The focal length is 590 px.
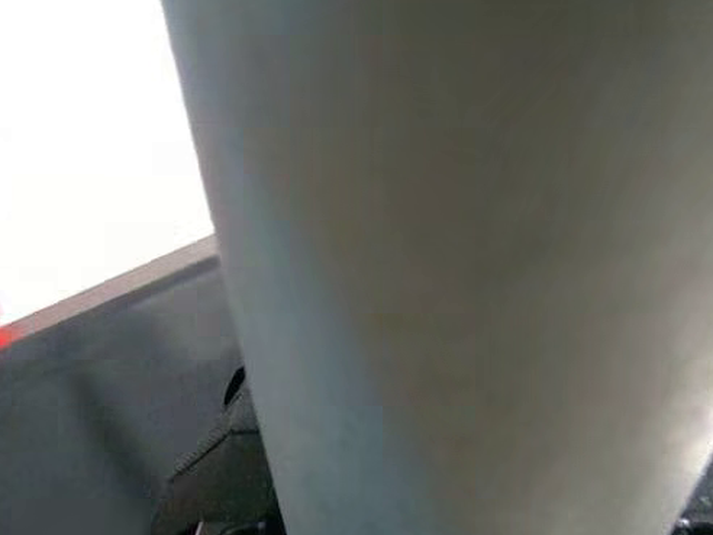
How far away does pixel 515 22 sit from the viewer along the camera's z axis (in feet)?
0.11

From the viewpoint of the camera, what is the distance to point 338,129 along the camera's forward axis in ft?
0.13

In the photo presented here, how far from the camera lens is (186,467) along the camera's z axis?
67mm

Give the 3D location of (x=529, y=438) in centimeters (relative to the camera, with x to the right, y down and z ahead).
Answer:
(1.4, 1.4, 4.8)

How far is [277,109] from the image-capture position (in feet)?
0.13

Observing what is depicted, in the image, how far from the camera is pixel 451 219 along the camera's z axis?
0.04 m

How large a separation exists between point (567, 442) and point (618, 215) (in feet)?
0.07

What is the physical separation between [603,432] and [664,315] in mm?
12

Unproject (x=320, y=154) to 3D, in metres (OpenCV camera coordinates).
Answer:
(-0.002, -0.008, 0.040)

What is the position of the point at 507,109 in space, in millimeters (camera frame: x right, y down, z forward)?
(9, -10, 36)

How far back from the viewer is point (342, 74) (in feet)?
0.12

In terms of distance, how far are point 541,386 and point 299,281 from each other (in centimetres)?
2.1

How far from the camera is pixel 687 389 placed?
0.05 meters

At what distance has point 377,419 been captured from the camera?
50mm

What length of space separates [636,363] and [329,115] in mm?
30

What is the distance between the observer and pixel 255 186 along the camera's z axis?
44 mm
